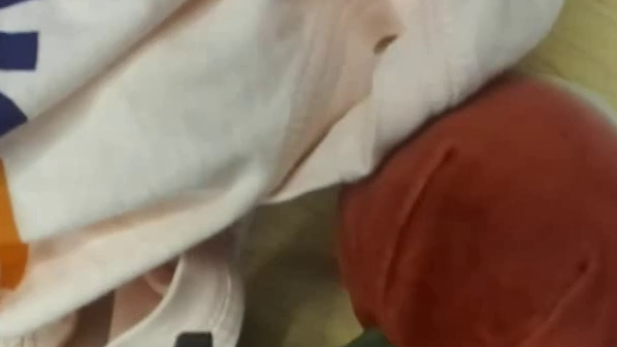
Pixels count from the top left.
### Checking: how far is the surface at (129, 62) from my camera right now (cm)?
approx. 17.0 centimetres

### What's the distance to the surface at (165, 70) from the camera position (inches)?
approx. 6.7 inches

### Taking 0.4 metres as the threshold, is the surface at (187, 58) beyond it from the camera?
no

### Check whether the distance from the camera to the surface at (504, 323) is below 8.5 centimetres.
no

